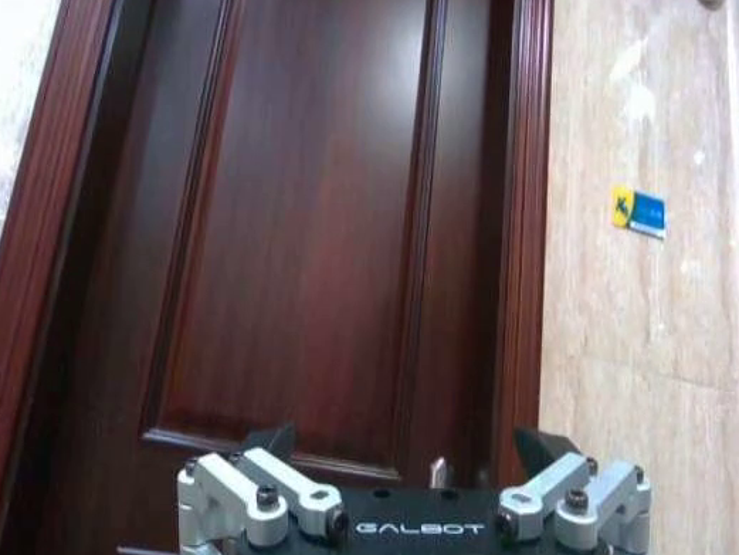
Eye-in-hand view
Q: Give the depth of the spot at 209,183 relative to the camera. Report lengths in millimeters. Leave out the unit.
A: 831
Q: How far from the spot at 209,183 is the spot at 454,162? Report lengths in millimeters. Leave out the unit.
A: 471
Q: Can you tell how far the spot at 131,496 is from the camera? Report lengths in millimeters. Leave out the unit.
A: 715
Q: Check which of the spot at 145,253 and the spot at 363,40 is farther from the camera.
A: spot at 363,40
